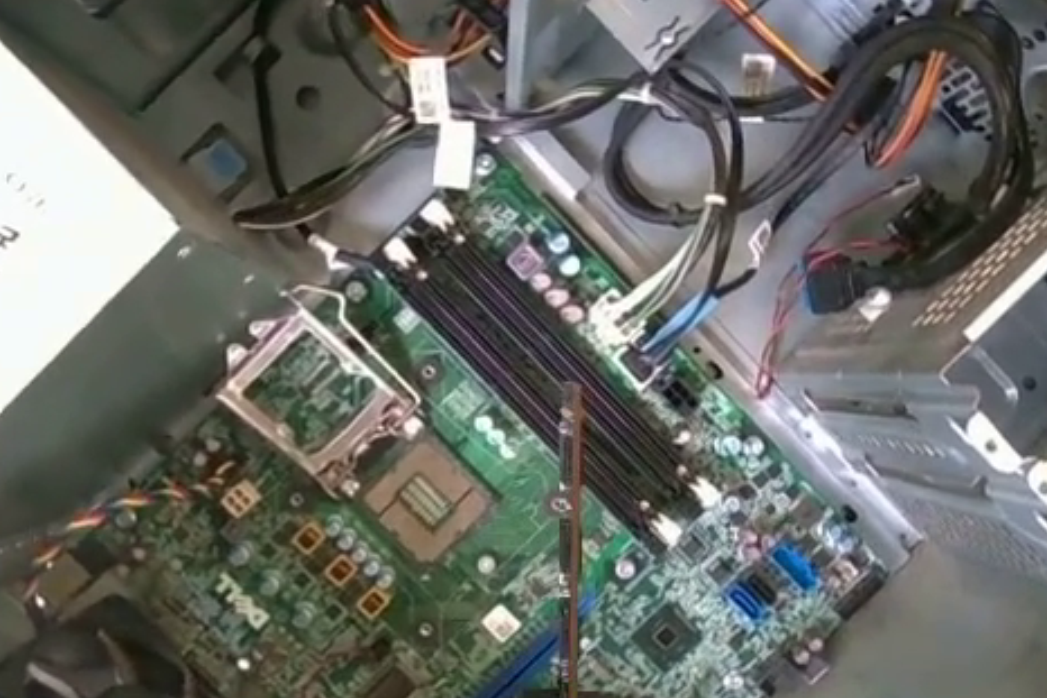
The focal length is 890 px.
> For a 0.9 inches opening, is the CPU socket narrow enough?
A. Yes
B. No
B.
> Distance between the CPU socket @ (428, 499) and the motherboard @ (463, 640) please
A. 2.4 inches
B. 4.8 inches
C. 9.5 inches
D. 18.9 inches
A.
